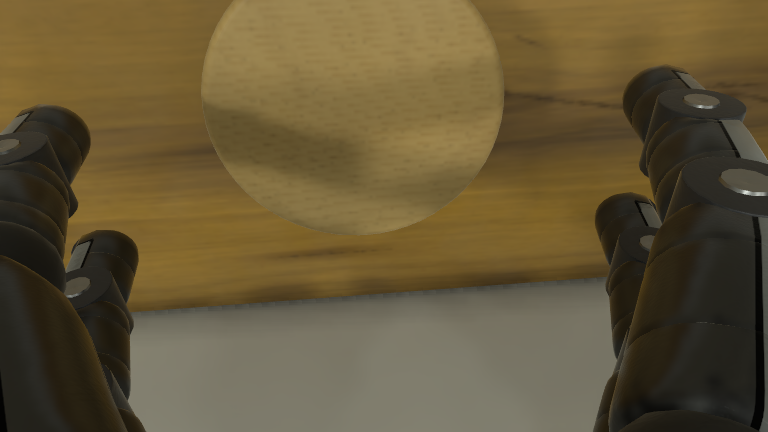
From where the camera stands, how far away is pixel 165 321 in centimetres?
44.1

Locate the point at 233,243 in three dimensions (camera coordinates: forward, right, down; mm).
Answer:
(414, -124, 23)

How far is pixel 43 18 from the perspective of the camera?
0.31m

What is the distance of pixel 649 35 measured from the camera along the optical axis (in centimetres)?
33.7

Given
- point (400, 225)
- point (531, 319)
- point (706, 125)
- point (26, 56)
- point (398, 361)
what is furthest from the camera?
point (531, 319)

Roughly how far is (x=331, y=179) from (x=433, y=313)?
0.919 feet

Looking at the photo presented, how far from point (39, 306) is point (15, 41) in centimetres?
33.8

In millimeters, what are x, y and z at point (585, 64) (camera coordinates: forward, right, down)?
(346, 139, -104)

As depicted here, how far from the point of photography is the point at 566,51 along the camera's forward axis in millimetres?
340

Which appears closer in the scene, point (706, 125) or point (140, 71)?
point (706, 125)

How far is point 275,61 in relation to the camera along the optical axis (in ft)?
0.51

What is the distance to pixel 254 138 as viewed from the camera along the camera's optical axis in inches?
6.62

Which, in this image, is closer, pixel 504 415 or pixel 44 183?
pixel 44 183

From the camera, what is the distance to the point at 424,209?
0.19 meters

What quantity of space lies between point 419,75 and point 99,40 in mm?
258

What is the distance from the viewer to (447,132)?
0.561 feet

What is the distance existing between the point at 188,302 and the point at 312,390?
0.15 metres

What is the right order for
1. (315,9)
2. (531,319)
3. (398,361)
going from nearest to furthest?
1. (315,9)
2. (398,361)
3. (531,319)

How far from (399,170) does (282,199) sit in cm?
4.4

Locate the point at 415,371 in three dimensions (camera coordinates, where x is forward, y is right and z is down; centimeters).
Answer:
(38.5, 2.4, 11.9)

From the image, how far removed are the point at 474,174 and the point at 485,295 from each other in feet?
0.94

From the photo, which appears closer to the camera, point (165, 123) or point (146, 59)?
point (146, 59)

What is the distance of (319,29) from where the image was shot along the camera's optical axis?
149 millimetres
